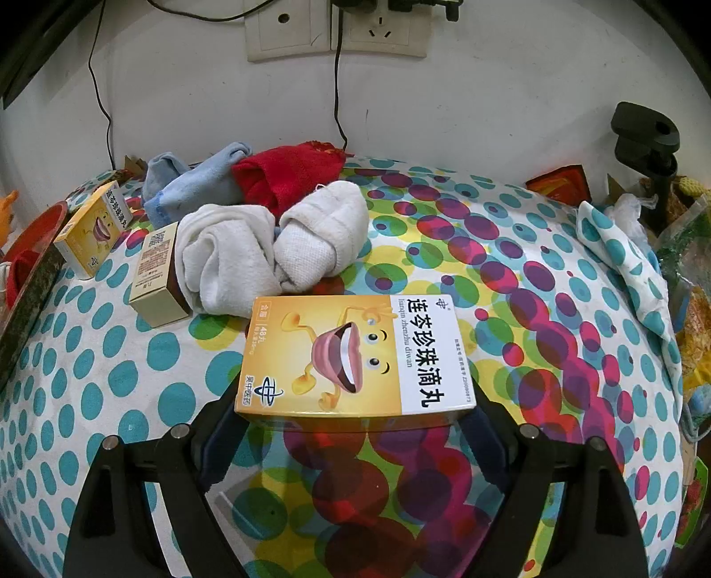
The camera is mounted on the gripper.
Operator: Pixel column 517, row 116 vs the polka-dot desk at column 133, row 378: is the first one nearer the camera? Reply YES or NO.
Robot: NO
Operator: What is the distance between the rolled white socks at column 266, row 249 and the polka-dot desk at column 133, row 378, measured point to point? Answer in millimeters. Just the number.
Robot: 123
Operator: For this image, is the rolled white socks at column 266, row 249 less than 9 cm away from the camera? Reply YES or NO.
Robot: NO
